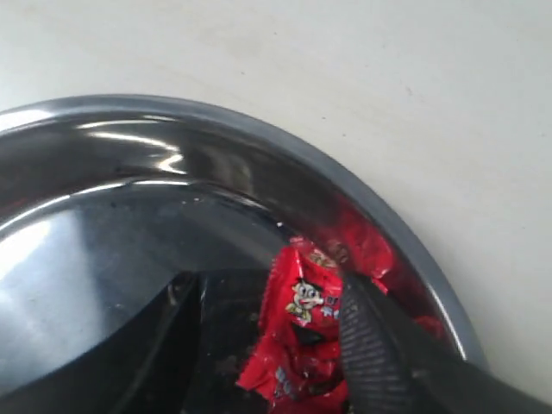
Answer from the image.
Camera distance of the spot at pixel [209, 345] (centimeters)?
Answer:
15.8 centimeters
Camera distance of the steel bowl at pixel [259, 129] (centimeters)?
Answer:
13.9 centimeters
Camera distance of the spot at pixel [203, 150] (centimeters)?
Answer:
15.3 centimeters
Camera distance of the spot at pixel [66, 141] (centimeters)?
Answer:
14.7 centimeters
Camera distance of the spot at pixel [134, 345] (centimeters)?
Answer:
7.8 centimeters
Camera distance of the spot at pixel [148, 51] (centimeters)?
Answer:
18.5 centimeters
